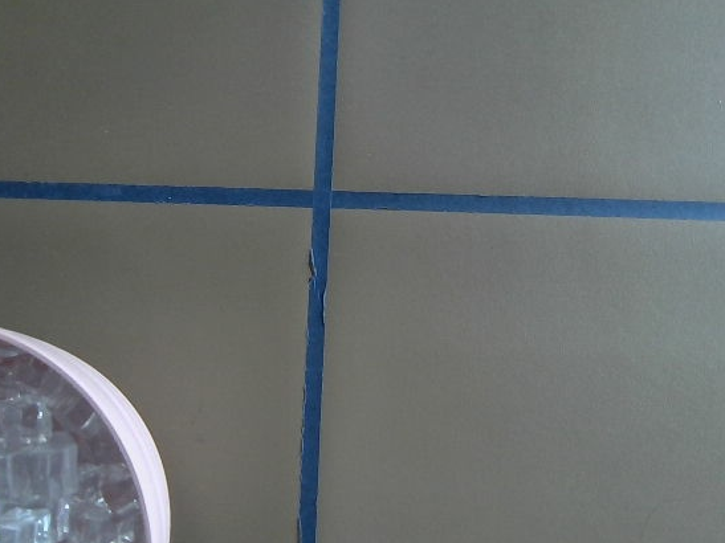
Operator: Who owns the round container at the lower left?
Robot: The photo doesn't show who owns it, so I can't tell.
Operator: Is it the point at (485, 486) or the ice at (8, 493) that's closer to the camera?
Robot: The ice at (8, 493).
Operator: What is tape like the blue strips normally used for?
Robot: It is normally used for masking edges when painting or for marking out areas on a surface.
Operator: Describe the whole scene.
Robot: A plain brownish-grey surface is divided by two strips of blue tape that cross each other. At the lower left, part of a round container with a pale pink rim is in view, filled with clear, chunky pieces that look like ice cubes or clear plastic. The rest of the surface is empty.
